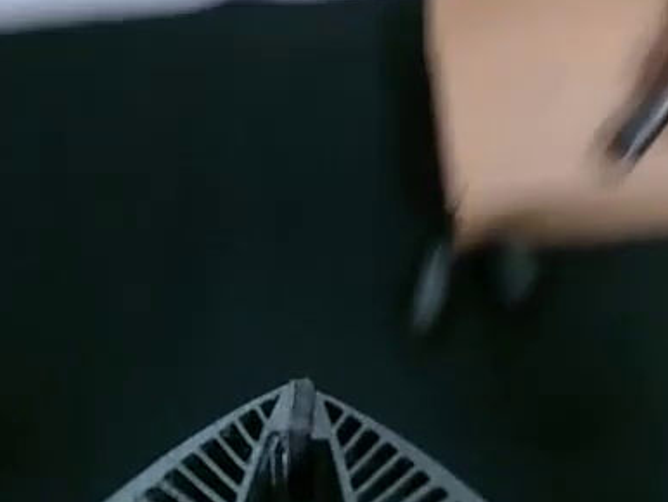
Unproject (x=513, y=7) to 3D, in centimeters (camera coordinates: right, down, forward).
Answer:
(9.2, -12.4, 41.1)

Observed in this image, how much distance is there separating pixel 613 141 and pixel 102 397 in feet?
0.852

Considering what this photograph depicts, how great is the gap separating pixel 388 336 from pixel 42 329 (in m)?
0.153

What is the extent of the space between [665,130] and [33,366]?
30.7 centimetres

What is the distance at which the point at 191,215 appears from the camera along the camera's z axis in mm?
372

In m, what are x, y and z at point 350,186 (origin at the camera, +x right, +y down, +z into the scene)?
(0.008, -0.031, 0.373)

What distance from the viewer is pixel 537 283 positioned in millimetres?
346

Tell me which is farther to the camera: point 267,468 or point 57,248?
point 57,248

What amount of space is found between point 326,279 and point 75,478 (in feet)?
0.441

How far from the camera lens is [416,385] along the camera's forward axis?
0.330 meters

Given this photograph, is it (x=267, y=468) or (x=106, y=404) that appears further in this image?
(x=106, y=404)

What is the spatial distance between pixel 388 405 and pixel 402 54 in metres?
0.184

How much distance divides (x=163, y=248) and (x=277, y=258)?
53 millimetres

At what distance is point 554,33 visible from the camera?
1.325 ft

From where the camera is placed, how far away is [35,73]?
16.39 inches

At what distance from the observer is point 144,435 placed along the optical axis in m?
0.328

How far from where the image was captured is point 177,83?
407 millimetres

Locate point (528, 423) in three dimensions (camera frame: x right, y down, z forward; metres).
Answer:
(0.080, 0.071, 0.319)

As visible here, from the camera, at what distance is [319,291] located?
1.151ft

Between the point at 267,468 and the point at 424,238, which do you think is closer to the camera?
the point at 267,468

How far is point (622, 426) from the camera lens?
0.315 meters
